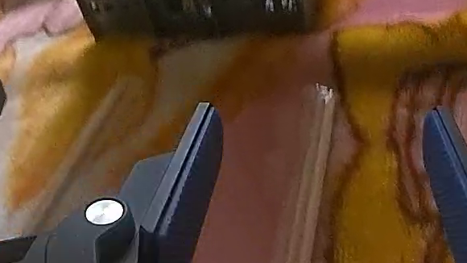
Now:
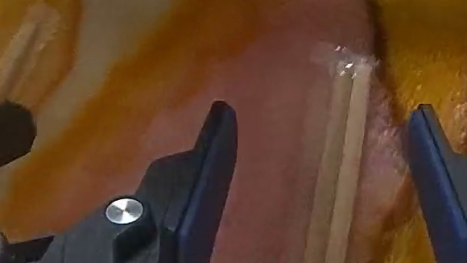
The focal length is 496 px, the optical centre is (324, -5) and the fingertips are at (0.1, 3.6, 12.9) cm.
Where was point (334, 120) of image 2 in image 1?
[315, 123]
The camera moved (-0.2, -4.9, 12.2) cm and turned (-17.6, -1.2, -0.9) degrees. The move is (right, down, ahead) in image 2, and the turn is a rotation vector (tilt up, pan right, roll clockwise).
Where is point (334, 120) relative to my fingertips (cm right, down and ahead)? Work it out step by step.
Match in image 1: (315, 123)
Lens distortion: small
With the camera's turn undone = (315, 123) rotated by (17.6, 1.2, 0.9) degrees = (325, -32)
Shift in y = -32 - 120 = -152 px
Pixels from centre = -32 - (-5) = -27 px
Depth = (focal length × move down - pixels from centre × move ahead) / shift = (496 × (-4.9) - (-27) × 12.2) / (-152) = (-2430.4 - (-329.4)) / (-152) = -2101 / (-152) = 13.8 cm
Right of the camera = (x - centre x) × depth / focal length = (334 - 324) × 13.8 / 496 = 0.3 cm
Down from the camera = (y - centre y) × depth / focal length = (120 - (-5)) × 13.8 / 496 = 3.5 cm
From the fingertips = (right, down, depth) - fingertips = (0.3, 3.5, 13.8) - (0.1, 3.6, 12.9) = (0.2, -0.1, 0.9) cm
Between the fingers? maybe
